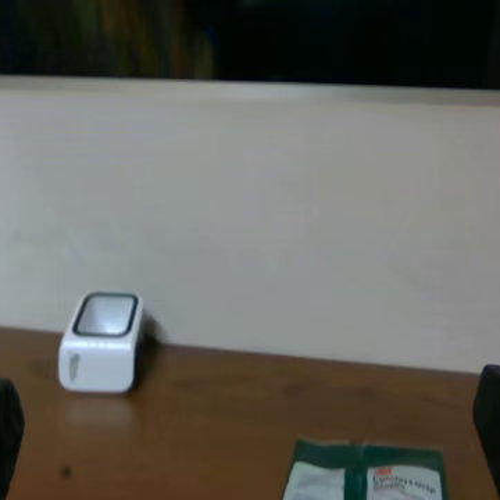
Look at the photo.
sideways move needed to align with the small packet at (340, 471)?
For the small packet at (340, 471): 3.6 inches right.

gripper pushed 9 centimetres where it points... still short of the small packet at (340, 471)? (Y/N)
Y

